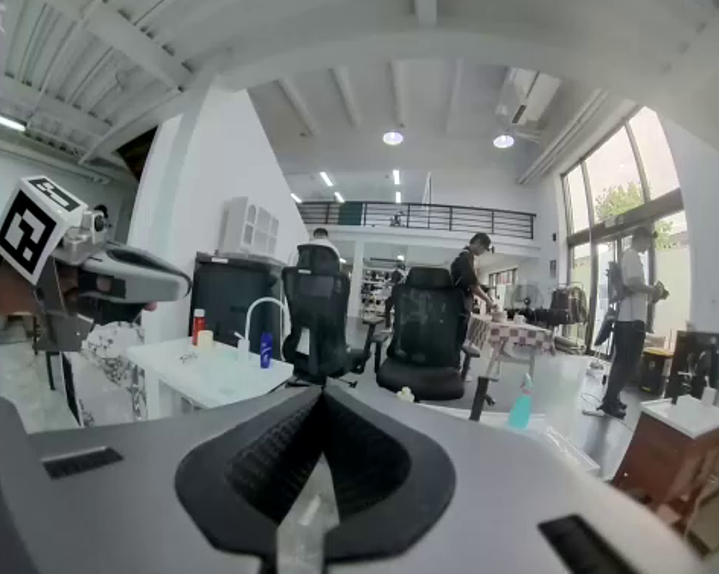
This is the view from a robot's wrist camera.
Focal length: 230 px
the teal bottle at 521,407 depth value:
0.78 m
distance the point at 340,166 to the teal bottle at 521,407:
7.26 m
the point at 226,314 or the point at 340,166 in front:
The point at 226,314
camera-to-point at 518,189 distance:
5.94 m
the point at 159,299 depth from viewpoint:
0.17 m
line length the point at 320,143 to the point at 331,160:
0.74 m
depth reading for the point at 331,160:
6.57 m
distance from camera to the point at 405,166:
6.50 m
